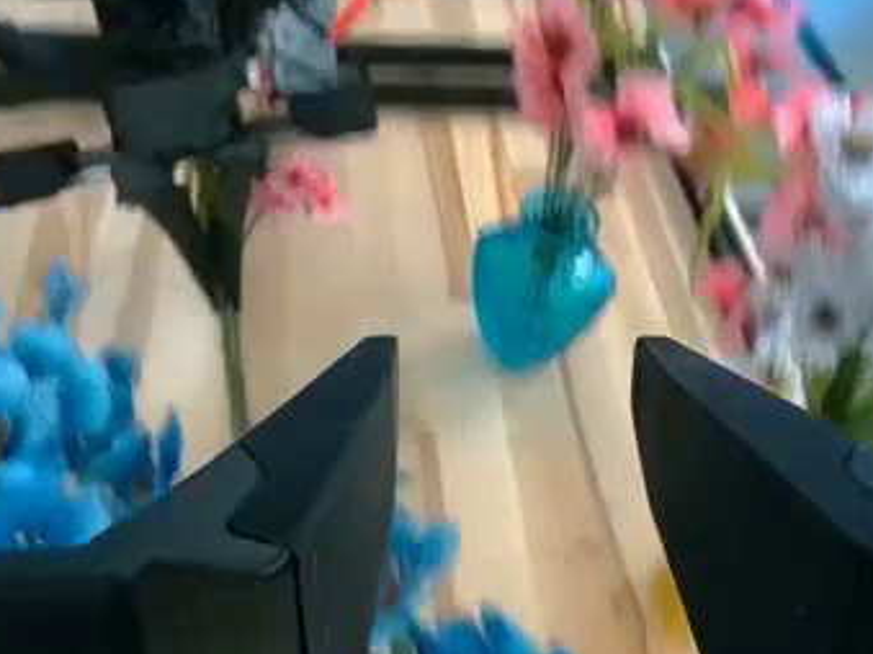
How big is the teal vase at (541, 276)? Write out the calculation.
True size ≈ 8.5 cm
Opposite edges: (475, 296), (606, 258)
Size in the image = √((606 − 475)² + (296 − 258)²) = 136 px
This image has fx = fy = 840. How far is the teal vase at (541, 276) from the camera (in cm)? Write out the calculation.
Depth = focal length × true size / size in the image = 840 × 8.5 / 136 = 52.5 cm
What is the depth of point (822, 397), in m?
0.27
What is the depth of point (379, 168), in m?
0.66
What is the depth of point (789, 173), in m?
0.24
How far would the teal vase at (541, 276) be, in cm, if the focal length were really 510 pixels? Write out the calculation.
Depth = focal length × true size / size in the image = 510 × 8.5 / 136 = 31.9 cm
